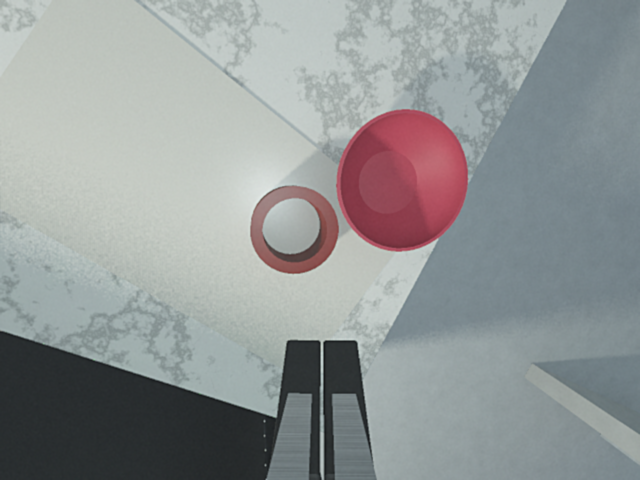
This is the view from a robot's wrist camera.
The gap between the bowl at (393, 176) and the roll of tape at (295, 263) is 0.7 centimetres.
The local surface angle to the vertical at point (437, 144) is 34 deg.
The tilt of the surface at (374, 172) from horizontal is 0 deg.
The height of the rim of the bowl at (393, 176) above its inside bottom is 5.0 centimetres.
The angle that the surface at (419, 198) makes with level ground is 38 deg.
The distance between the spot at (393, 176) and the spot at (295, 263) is 17.5 centimetres.
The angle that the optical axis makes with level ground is 75 deg.
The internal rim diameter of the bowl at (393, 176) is 15.7 centimetres.
